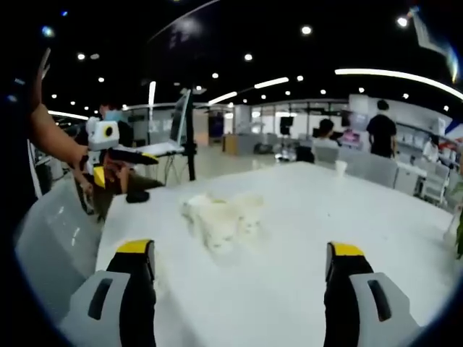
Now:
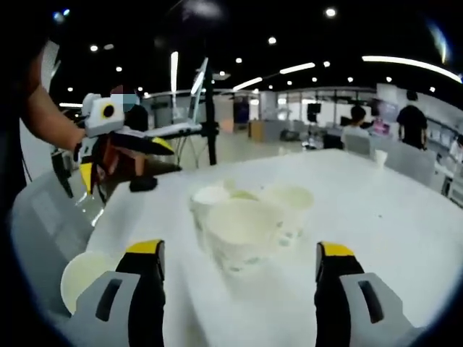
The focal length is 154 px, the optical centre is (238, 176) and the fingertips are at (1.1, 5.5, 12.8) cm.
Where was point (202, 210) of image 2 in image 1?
[193, 216]
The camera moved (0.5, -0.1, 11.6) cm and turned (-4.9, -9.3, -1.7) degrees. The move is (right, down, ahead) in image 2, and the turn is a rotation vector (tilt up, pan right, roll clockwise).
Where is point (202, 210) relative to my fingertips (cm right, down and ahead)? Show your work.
In image 1: (193, 216)
Lens distortion: too large to triangulate
Depth: about 19.0 cm
Right of the camera: about -4.5 cm
Down from the camera: about 4.4 cm
Offset = (right, down, depth) - fingertips = (-4.5, 4.4, 19.0) - (1.1, 5.5, 12.8) = (-5.6, -1.1, 6.2) cm
Would the fingertips close on that exact spot? no
